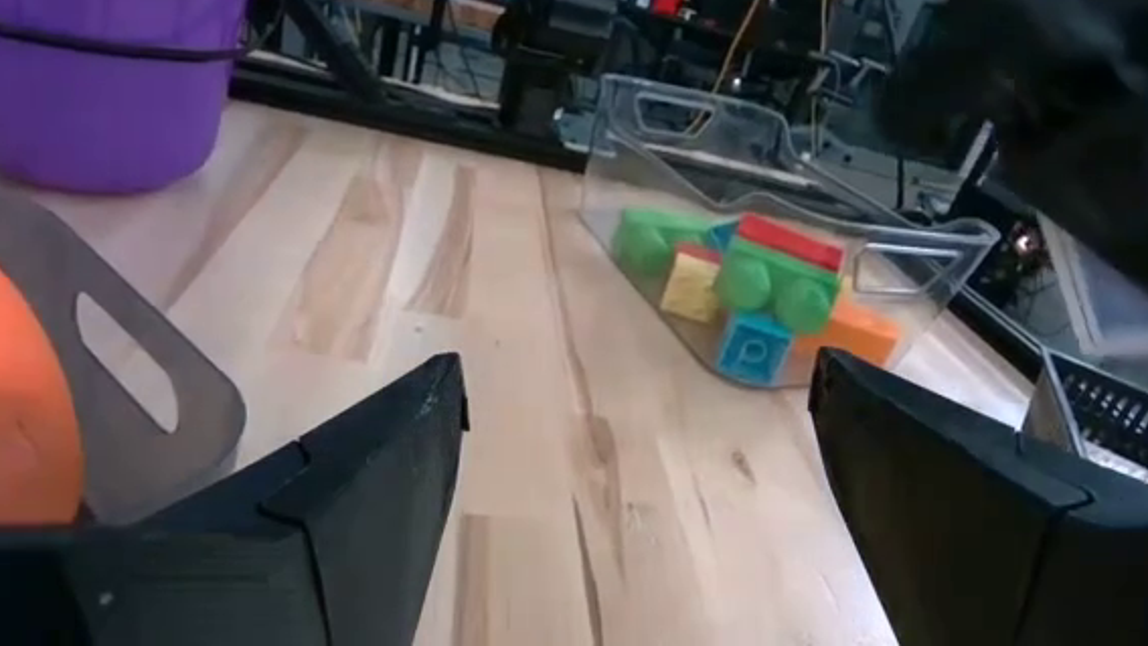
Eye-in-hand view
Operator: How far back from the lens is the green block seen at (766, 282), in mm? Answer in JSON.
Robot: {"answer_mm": 356}
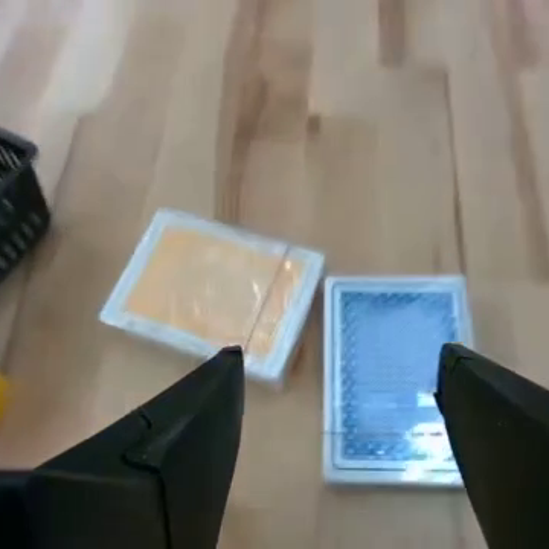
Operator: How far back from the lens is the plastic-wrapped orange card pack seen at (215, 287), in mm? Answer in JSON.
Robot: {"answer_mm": 233}
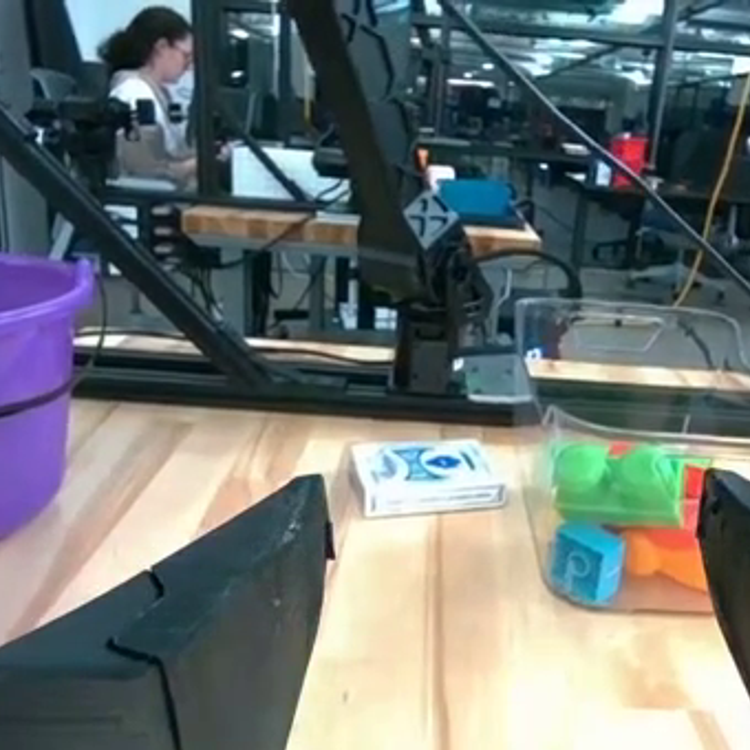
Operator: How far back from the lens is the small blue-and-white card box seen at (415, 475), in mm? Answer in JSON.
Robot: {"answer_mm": 462}
